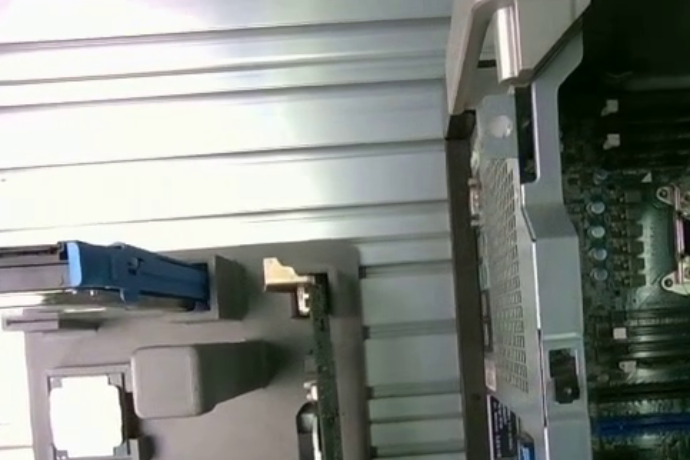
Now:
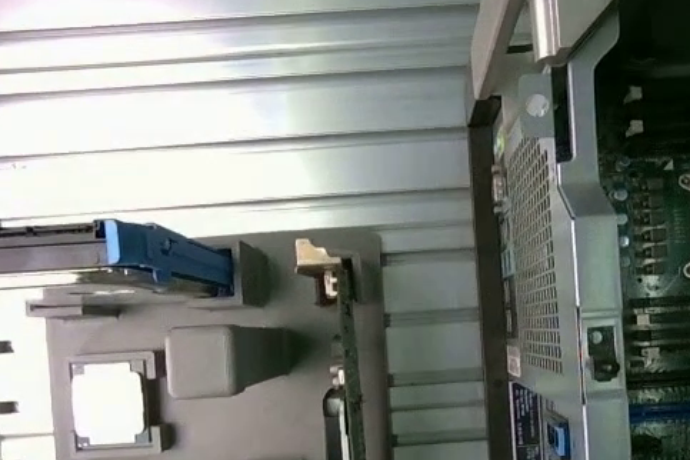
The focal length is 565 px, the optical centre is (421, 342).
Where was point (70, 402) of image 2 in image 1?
[48, 415]
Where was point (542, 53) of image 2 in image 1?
[504, 74]
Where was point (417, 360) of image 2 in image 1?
[396, 372]
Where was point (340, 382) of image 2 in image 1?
[313, 398]
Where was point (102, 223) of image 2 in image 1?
[65, 245]
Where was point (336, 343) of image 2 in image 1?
[310, 359]
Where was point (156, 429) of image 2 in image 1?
[134, 442]
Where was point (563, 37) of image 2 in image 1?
[525, 59]
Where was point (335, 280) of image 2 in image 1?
[307, 296]
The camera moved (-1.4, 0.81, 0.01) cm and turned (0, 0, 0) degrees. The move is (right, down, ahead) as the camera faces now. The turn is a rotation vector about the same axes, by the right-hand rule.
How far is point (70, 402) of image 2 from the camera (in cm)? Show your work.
Match in image 1: (48, 415)
Lens distortion: small
With the camera's turn undone = (48, 415) rotated by (0, 0, 0) degrees = (48, 415)
Shift in x = 48 − 70 = -22 px
Pixels from centre = 48 − 421 = -373 px
Depth = (focal length × move right − pixels from centre × move ahead) ÷ shift = (565 × (-1.4) − (-373) × 0.01) ÷ (-22) = (-791 − (-3.73)) ÷ (-22) = -787.27 ÷ (-22) = 35.8 cm
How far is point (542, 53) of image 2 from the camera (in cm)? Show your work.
Match in image 1: (504, 74)
Lens distortion: small
With the camera's turn undone = (504, 74) rotated by (0, 0, 0) degrees = (504, 74)
Shift in x = 504 − 542 = -38 px
Pixels from centre = 504 − 421 = 83 px
Depth = (focal length × move right − pixels from centre × move ahead) ÷ shift = (565 × (-1.4) − 83 × 0.01) ÷ (-38) = (-791 − 0.83) ÷ (-38) = -791.83 ÷ (-38) = 20.8 cm
